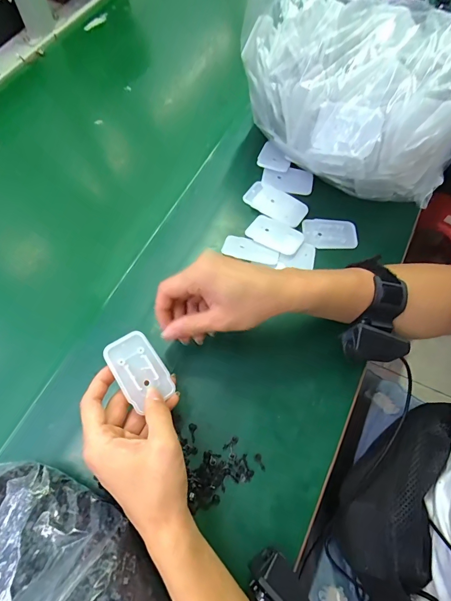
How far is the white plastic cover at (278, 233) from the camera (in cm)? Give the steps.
Edges: (250, 224), (300, 246)
Actual size ≈ 7.0 cm
Size in the image = √((300 − 250)² + (246 − 224)²) = 55 px
Focal length ≈ 330 px
Depth = focal length × actual size ÷ size in the image = 330 × 7.0 ÷ 55 = 42.0 cm
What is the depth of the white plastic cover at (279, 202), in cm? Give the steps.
Edges: (247, 191), (304, 218)
Actual size ≈ 8.3 cm
Size in the image = √((304 − 247)² + (218 − 191)²) = 63 px
Depth = focal length × actual size ÷ size in the image = 330 × 8.3 ÷ 63 = 43.5 cm
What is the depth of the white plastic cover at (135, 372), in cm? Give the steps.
Edges: (126, 334), (167, 400)
Actual size ≈ 6.9 cm
Size in the image = √((167 − 126)² + (400 − 334)²) = 78 px
Depth = focal length × actual size ÷ size in the image = 330 × 6.9 ÷ 78 = 29.2 cm
